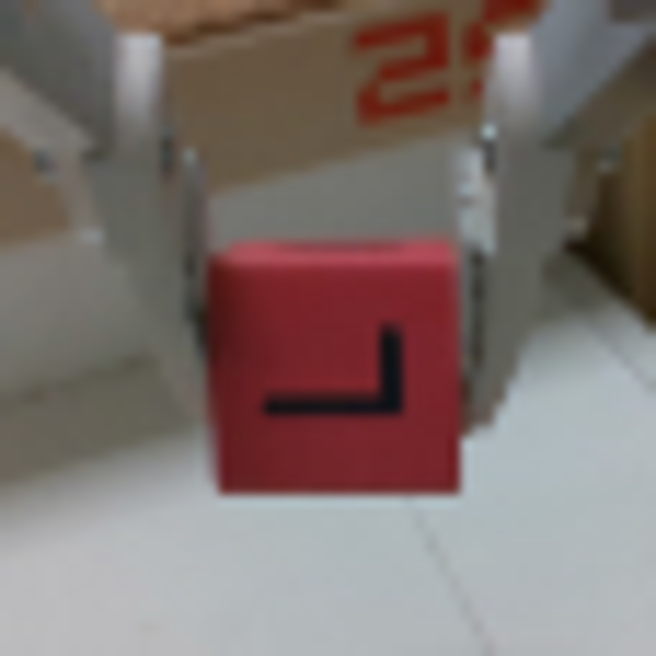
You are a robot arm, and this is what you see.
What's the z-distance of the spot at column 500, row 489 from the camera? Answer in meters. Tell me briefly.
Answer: Roughly 0.294 metres from the viewpoint.
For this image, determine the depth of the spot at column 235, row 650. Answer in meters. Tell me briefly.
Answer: Roughly 0.263 metres.
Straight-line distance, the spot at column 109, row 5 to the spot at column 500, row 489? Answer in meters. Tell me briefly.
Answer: Close to 0.148 metres.
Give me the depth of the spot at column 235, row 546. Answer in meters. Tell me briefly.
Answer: 0.290 metres, roughly.
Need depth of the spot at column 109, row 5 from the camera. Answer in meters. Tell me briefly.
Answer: About 0.290 metres from the camera.
